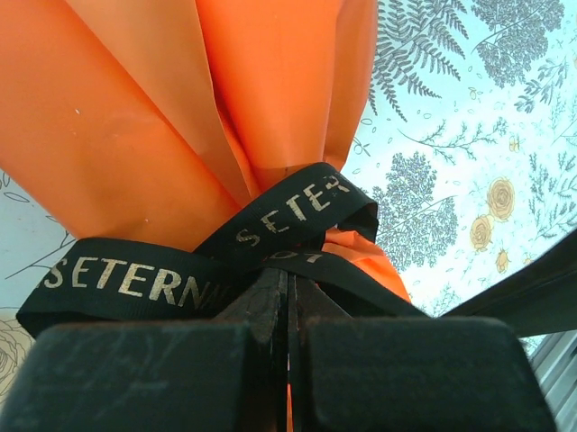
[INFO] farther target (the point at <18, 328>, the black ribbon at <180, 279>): The point at <18, 328>.
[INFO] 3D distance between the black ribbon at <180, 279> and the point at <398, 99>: 0.213 metres.
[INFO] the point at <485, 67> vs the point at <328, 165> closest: The point at <328, 165>.
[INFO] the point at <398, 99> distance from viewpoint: 0.255 metres.
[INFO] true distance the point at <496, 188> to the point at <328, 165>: 0.237 metres.
